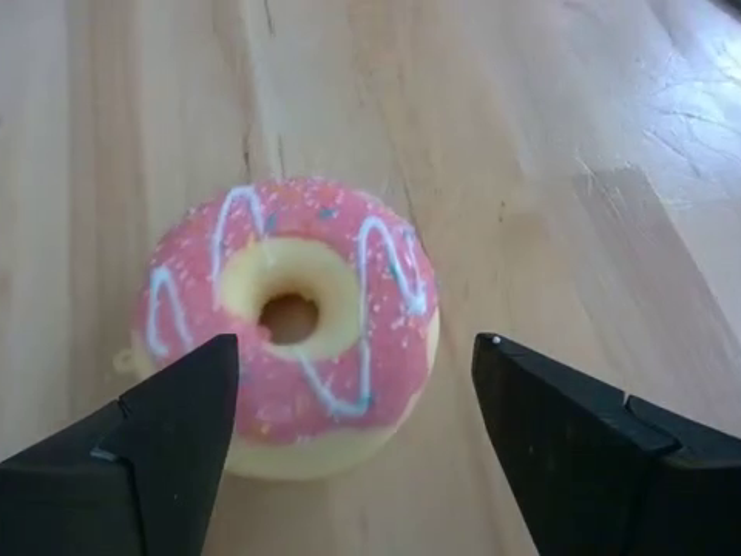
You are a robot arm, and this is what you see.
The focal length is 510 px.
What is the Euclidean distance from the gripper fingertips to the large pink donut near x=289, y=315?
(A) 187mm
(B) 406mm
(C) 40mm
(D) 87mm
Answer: C
